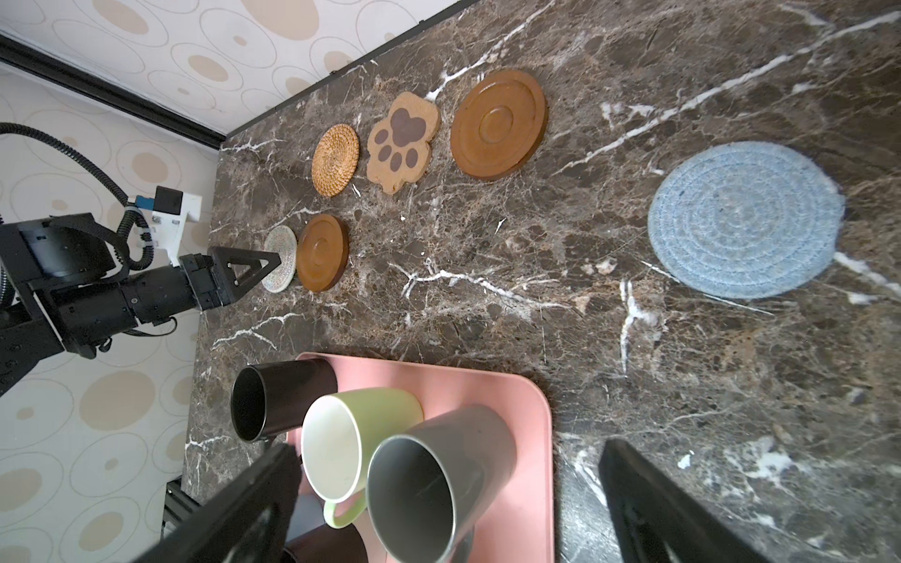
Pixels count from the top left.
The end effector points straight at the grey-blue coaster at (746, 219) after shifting two hundred fifteen millimetres to the right and twenty-two millimetres up.
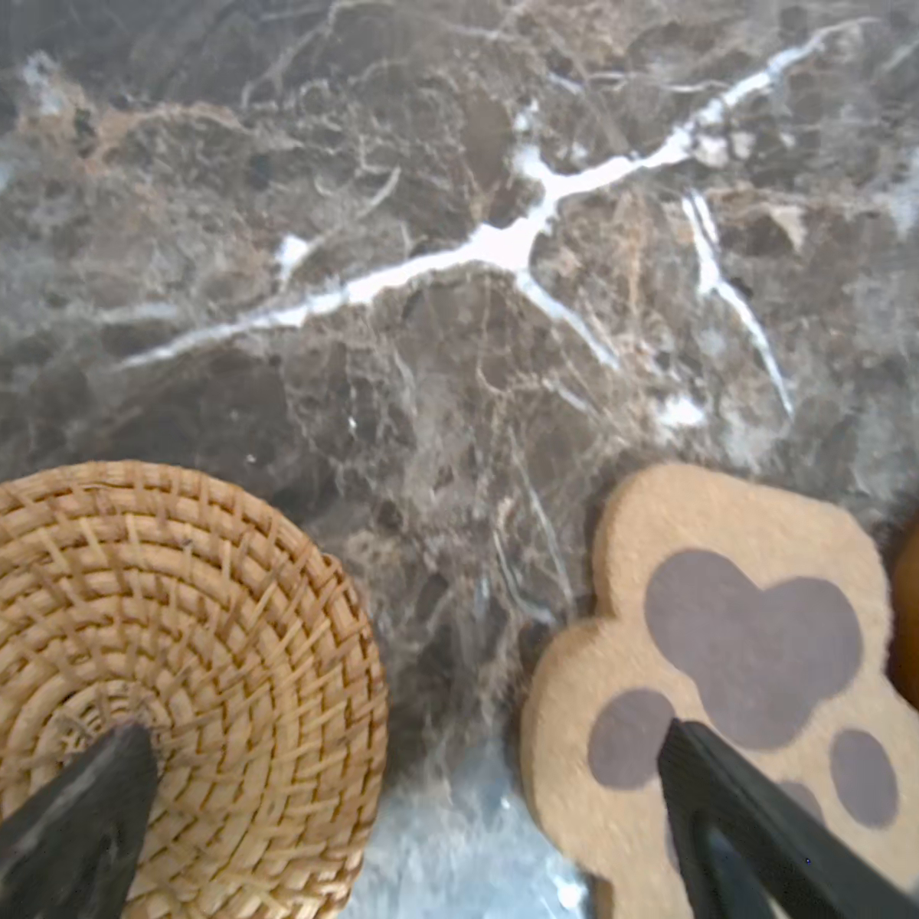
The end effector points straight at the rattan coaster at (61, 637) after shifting sixty-six millimetres to the left and fifteen millimetres up.
